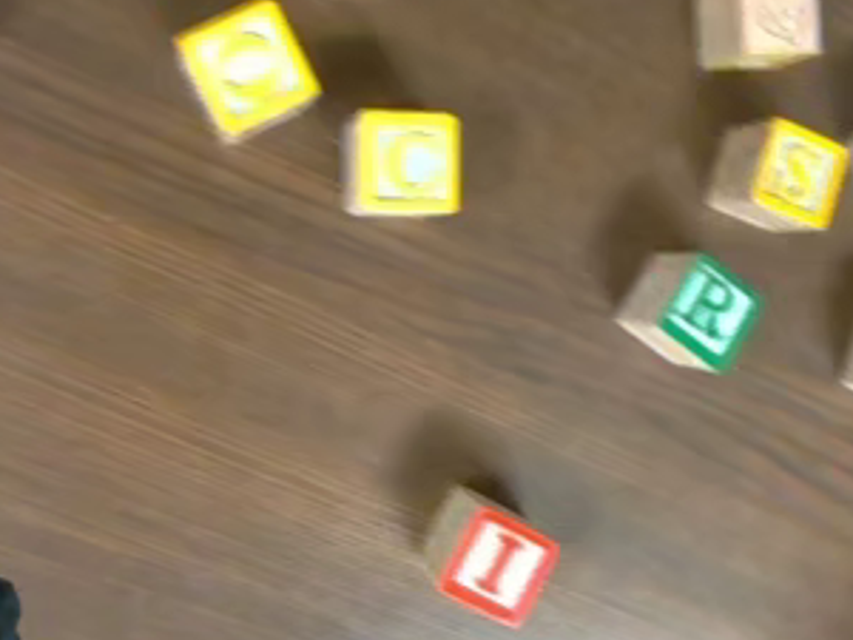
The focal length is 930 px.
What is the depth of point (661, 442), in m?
0.34
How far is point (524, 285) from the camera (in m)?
0.32
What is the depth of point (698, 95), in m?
0.34
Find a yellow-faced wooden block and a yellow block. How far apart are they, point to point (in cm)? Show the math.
Yellow-faced wooden block: pixel (237, 52), depth ≈ 26.6 cm
Yellow block: pixel (800, 174), depth ≈ 32.1 cm
Gap in the image plane ≈ 18.4 cm
Depth gap = 32.1 − 26.6 = 5.5 cm
Straight-line distance = √(gap in the image plane² + depth gap²) = √(18.4² + 5.5²) = 19.2 cm
